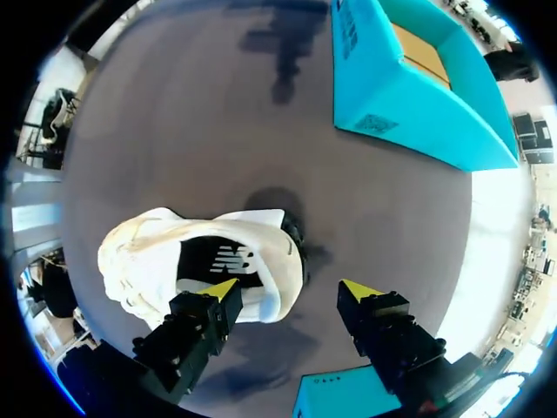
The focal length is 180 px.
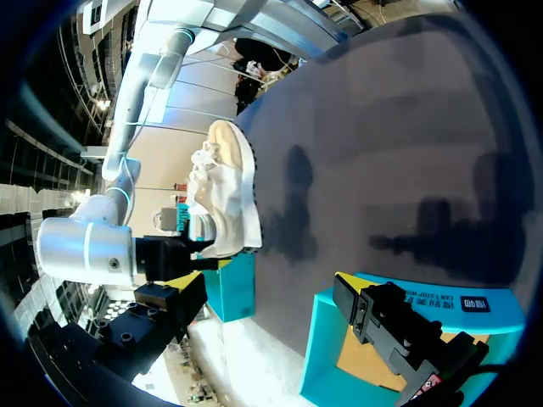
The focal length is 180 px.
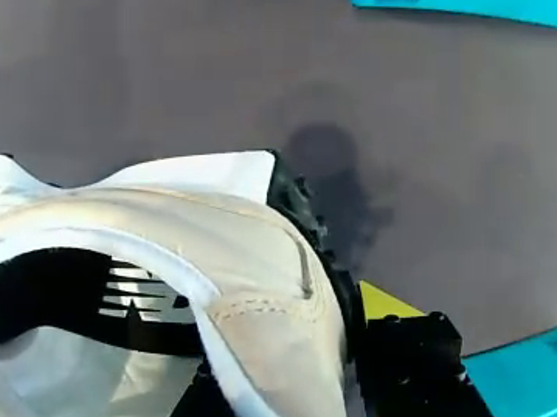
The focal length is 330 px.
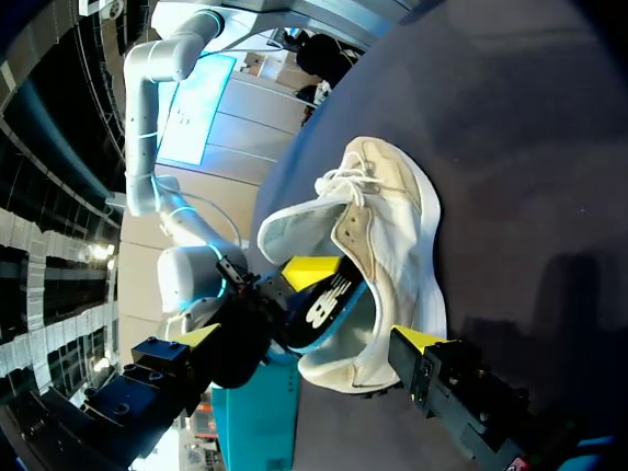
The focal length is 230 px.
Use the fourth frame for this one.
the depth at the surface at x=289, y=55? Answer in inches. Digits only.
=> 98.2
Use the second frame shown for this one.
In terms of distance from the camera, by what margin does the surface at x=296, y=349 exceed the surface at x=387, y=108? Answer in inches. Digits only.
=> 6.7
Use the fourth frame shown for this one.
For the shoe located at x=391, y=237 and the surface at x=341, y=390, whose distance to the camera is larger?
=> shoe located at x=391, y=237
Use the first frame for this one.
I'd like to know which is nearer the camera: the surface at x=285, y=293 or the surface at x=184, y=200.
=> surface at x=285, y=293
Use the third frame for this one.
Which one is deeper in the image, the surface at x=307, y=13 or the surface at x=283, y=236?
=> surface at x=307, y=13
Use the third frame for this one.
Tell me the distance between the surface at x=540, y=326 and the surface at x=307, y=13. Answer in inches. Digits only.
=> 19.0
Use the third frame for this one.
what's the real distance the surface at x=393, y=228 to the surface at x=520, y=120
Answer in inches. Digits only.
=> 7.1
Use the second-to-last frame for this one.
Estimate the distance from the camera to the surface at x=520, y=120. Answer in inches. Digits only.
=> 10.3
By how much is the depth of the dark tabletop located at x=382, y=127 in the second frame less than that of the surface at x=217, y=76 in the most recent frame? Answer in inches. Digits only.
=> 48.0
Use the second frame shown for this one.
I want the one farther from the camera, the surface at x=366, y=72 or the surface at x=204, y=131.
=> surface at x=204, y=131
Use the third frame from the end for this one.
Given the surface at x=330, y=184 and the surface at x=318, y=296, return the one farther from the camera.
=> surface at x=330, y=184
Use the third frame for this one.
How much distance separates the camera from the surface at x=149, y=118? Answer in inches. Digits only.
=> 12.0
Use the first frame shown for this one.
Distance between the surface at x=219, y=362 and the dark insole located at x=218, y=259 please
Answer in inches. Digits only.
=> 8.9
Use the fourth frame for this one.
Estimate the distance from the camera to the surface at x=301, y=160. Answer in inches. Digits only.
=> 24.2
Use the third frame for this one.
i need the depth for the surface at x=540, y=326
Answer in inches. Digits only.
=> 12.5
